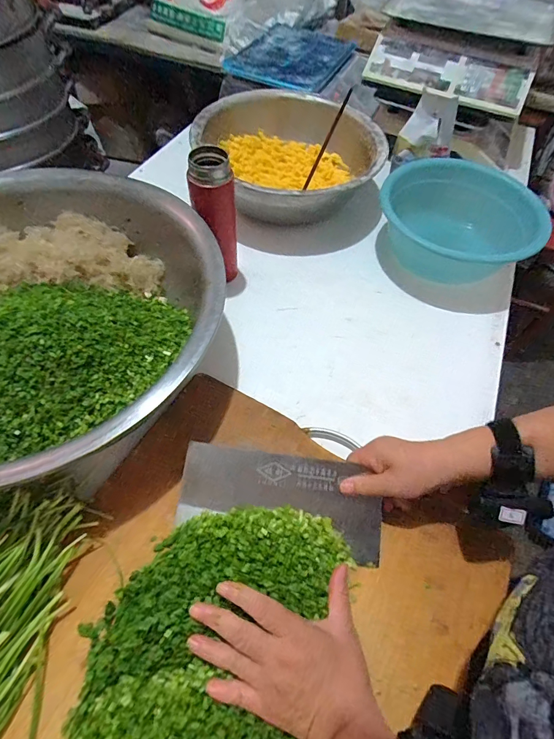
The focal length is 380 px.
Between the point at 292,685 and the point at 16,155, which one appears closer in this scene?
the point at 292,685

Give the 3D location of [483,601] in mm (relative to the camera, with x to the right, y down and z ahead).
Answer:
(216, 242, 395)

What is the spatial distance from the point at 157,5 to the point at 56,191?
1617mm

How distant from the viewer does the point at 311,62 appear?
899mm

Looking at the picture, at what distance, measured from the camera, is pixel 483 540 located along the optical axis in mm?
423

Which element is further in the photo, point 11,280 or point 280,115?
point 280,115

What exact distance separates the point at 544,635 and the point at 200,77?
82.26 inches

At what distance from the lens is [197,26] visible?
152.2 centimetres

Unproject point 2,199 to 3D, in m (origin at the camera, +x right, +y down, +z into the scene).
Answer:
(-0.397, -0.246, 0.547)

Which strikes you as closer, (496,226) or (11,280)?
(11,280)

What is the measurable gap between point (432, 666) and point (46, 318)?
0.520 m

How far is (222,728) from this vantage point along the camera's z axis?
30.8 cm

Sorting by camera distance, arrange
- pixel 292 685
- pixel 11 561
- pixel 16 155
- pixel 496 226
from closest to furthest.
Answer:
pixel 292 685 → pixel 11 561 → pixel 496 226 → pixel 16 155

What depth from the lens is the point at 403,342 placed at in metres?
0.619

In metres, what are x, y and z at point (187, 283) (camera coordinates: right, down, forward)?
(-0.142, -0.136, 0.598)

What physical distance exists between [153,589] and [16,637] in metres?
0.128

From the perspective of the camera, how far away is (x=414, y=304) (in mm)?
649

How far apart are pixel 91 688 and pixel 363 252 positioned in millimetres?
708

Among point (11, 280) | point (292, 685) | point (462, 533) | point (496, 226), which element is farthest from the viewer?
point (496, 226)

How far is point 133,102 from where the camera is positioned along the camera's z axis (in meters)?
1.867

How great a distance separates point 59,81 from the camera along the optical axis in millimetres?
1193

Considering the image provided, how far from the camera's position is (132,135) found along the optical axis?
79.23 inches

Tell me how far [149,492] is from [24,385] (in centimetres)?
18.0
